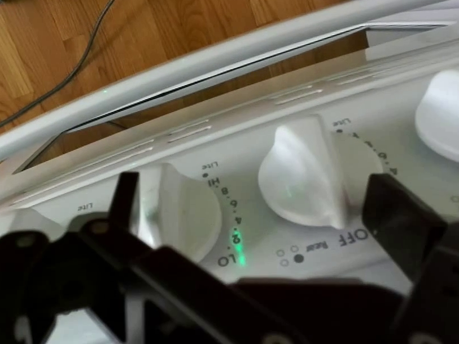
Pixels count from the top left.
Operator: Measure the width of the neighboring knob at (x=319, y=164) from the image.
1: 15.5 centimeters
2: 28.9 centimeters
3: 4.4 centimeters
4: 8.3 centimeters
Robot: 3
